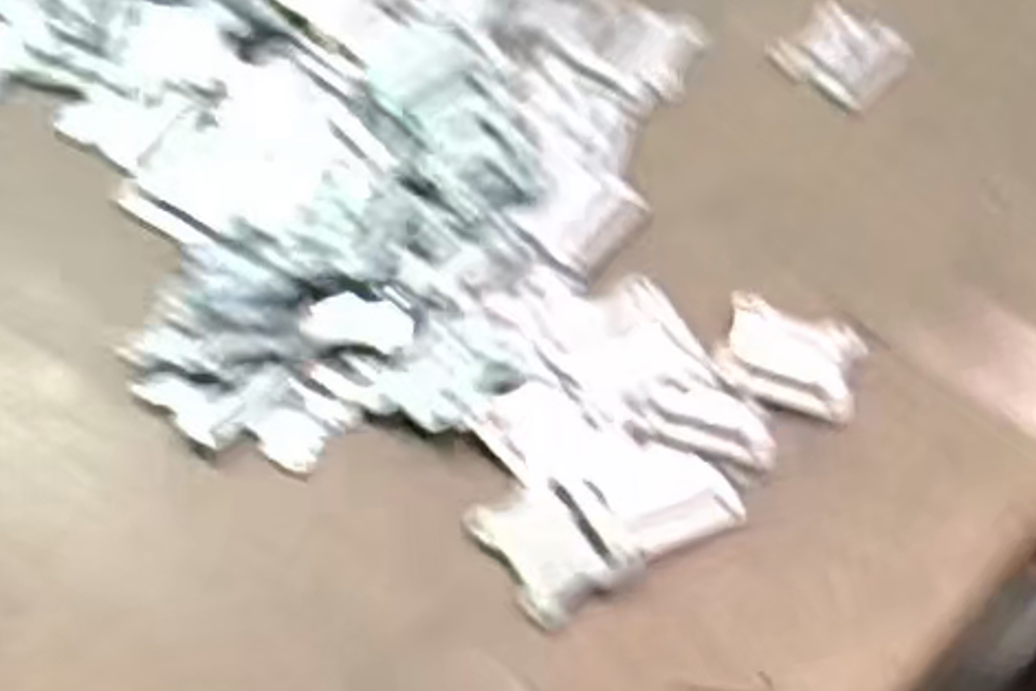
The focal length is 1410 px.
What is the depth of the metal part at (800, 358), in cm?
56.3
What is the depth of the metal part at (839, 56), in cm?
65.6
